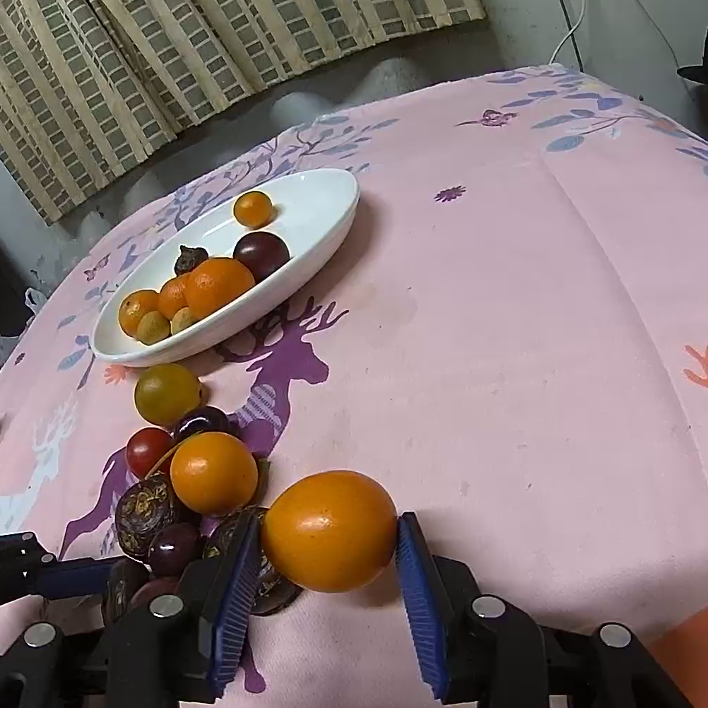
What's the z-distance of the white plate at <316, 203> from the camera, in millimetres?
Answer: About 359 millimetres.
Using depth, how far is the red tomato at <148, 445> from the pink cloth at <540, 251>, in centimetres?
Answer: About 23.5 centimetres.
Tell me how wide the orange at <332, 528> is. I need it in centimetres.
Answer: About 3.8 centimetres.
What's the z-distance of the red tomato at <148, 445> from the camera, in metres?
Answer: About 0.215 metres.
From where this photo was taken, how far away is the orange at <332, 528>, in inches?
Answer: About 4.4 inches.
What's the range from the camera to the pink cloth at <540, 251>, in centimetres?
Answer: About 20.5 centimetres.
